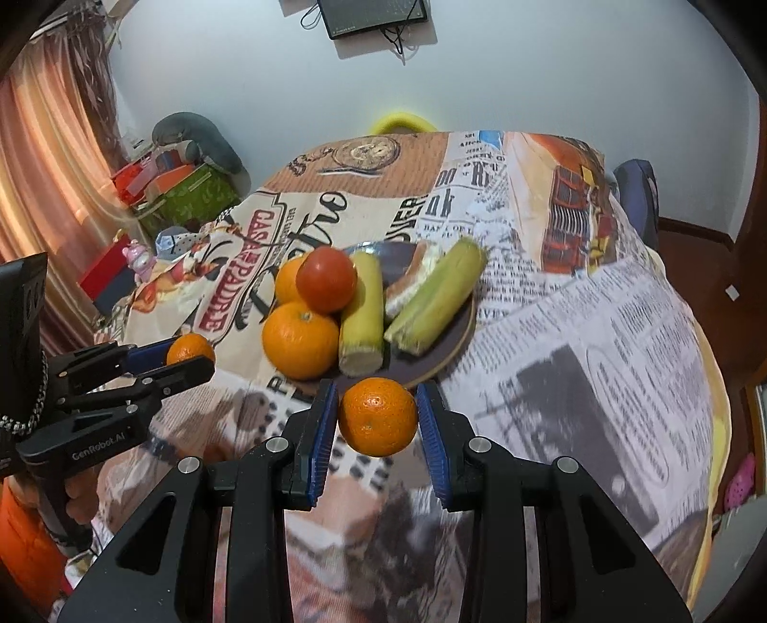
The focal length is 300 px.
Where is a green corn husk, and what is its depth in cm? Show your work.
Location: (448, 286)
Edge pixels: (422, 284), (457, 311)
Size in pixels = √((457 - 422)² + (311 - 284)²) = 44 px
True size ≈ 3.4 cm
Distance from the camera = focal length · true size / size in pixels = 300 · 3.4 / 44 = 23.2 cm
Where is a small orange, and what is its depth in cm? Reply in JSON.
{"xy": [377, 414], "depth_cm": 10.6}
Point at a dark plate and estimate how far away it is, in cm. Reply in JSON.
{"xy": [406, 368], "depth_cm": 22.5}
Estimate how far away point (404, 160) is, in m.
0.481
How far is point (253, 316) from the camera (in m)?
0.314
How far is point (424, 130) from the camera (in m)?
1.063
